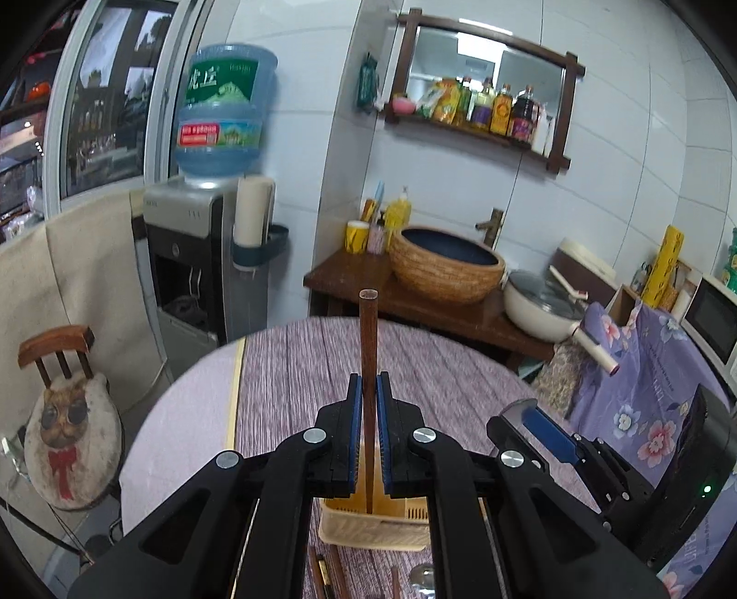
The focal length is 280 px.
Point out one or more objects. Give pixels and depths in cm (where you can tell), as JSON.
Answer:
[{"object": "brown wooden chopstick", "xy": [368, 332]}, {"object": "yellow plastic utensil basket", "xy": [373, 529], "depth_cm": 19.0}, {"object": "cat cushion", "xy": [69, 433]}, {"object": "spoon", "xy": [422, 575]}]

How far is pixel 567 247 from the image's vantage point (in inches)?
32.74

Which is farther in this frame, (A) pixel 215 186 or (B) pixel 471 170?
(B) pixel 471 170

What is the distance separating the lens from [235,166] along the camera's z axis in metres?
0.634

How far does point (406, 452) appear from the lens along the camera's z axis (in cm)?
7.5

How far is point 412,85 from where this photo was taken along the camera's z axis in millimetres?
854

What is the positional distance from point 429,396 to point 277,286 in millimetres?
672

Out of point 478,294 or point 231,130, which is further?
point 478,294

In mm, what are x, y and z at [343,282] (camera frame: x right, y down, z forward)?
(-77, -79, 830)

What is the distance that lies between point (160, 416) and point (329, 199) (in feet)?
2.438

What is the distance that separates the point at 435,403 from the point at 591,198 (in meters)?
1.081

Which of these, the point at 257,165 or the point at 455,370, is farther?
the point at 257,165

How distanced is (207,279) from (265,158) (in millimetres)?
411

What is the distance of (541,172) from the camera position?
0.868 meters

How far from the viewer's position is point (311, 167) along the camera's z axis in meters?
0.730

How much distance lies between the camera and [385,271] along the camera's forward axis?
0.951 meters

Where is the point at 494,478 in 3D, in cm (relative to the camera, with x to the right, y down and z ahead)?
(3.4, 4.7, 6.2)

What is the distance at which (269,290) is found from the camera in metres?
0.969
